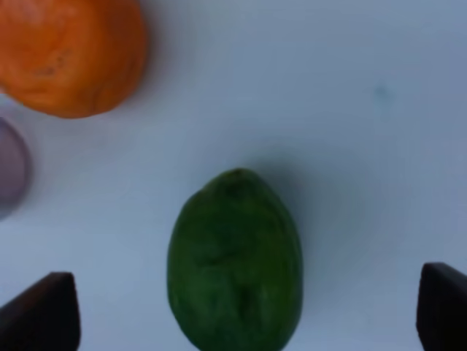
<question>gap between jaw tips and the lime located at (235,260) in centimeters? Just the number.</question>
<answer>5.8</answer>
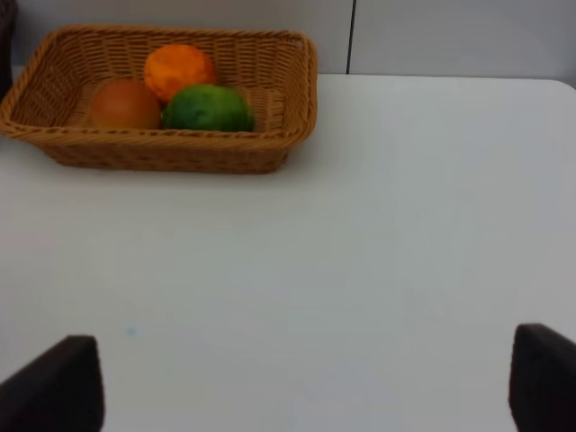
<question>gap between jaw tips and the tan basket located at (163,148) in centimeters? Just the number.</question>
<answer>40.3</answer>
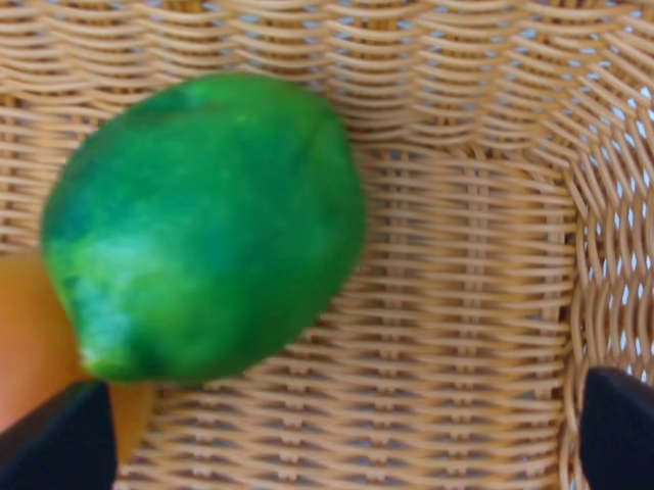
<question>gap between jaw tips and the green lime located at (204,224) in centimeters? Just the number.</question>
<answer>4.8</answer>
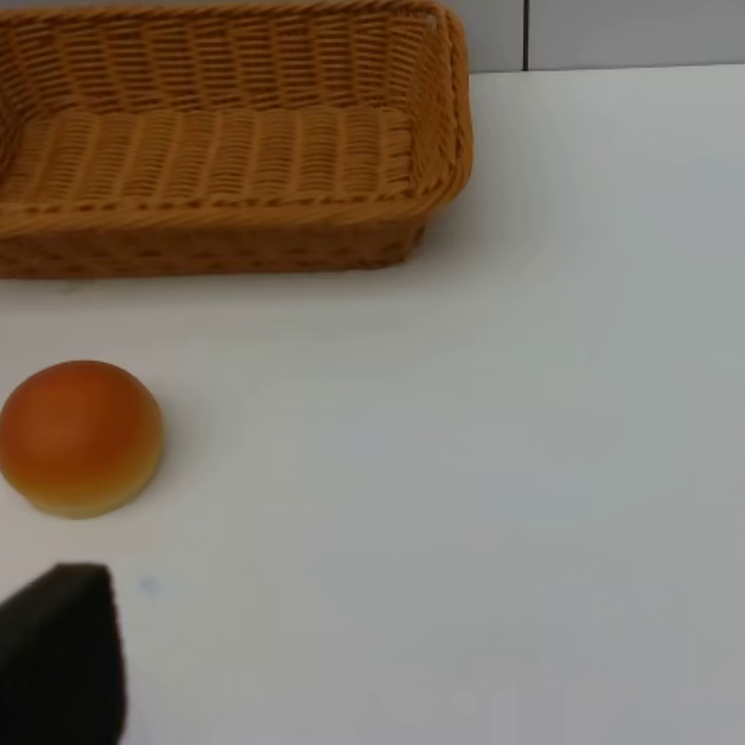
<question>gap between jaw tips and the peach-like fruit in centimeters? Just the number.</question>
<answer>34.5</answer>
